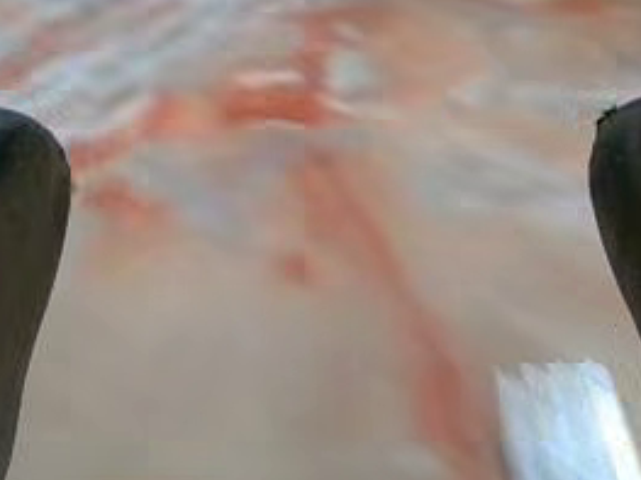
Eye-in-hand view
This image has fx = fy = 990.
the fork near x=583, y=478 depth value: 20.6 centimetres.
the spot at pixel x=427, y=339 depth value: 24.9 centimetres.
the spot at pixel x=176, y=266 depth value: 29.2 centimetres.
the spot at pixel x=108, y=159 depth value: 34.9 centimetres.
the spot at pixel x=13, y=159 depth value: 8.4 centimetres.
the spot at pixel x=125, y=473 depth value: 22.6 centimetres.
